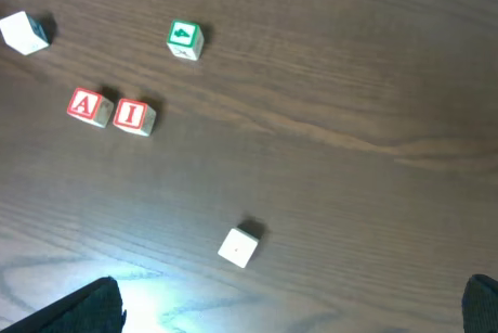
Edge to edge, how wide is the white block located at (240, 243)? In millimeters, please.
32 millimeters.

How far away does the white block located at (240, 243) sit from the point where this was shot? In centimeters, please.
36.0 centimeters.

